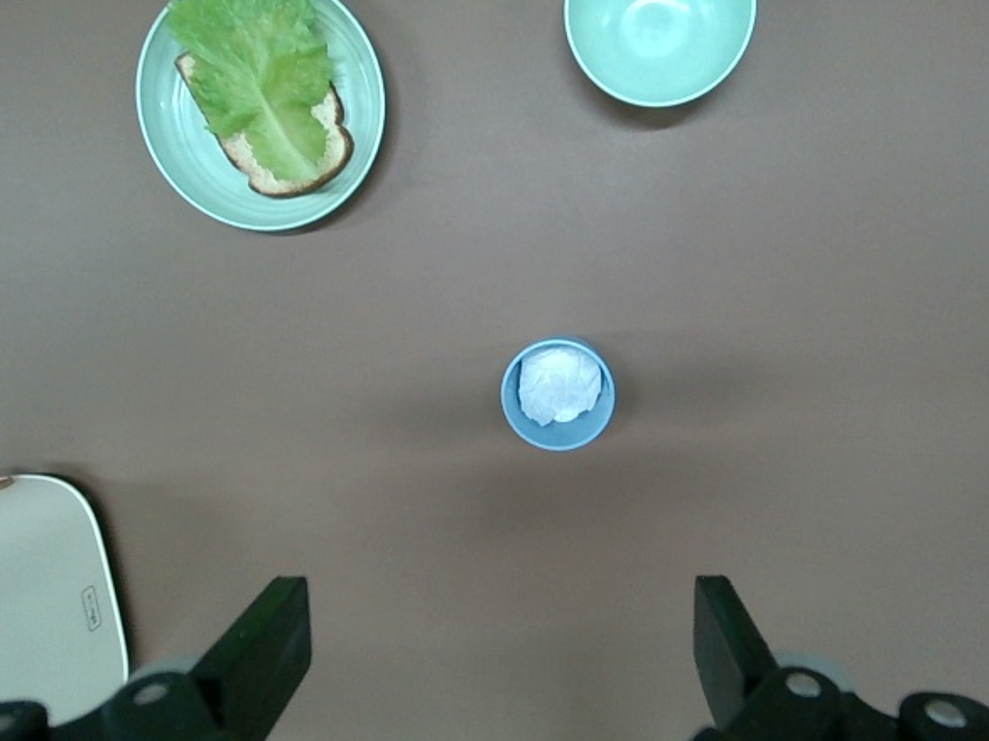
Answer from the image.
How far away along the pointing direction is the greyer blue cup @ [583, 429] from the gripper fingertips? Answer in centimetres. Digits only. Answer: 33.3
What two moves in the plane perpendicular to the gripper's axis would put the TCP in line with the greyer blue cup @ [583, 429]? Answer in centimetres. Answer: right by 3.8; down by 3.3
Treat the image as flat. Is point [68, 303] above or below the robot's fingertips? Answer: above
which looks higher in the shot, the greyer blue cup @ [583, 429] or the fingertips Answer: the greyer blue cup @ [583, 429]
